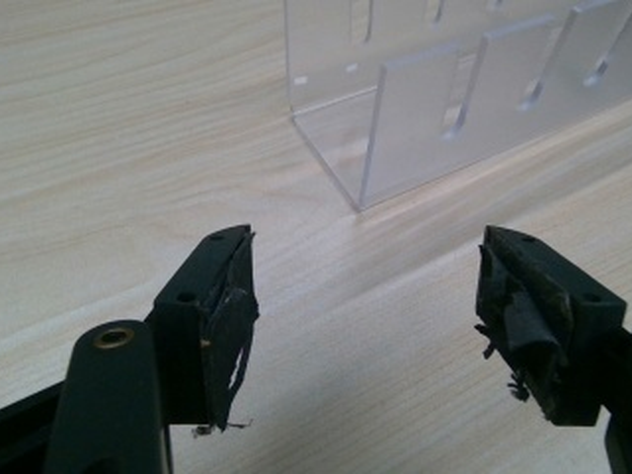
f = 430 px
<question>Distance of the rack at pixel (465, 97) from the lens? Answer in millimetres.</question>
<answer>153 millimetres</answer>
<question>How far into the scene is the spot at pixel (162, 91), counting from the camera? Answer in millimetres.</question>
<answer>219 millimetres</answer>
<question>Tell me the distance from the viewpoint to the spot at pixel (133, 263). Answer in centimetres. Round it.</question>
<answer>16 centimetres</answer>
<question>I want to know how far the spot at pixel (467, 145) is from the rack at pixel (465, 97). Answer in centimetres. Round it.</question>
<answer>3 centimetres</answer>
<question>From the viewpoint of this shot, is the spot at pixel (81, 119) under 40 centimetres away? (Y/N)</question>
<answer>Y</answer>
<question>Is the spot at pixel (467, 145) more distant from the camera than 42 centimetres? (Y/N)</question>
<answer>N</answer>
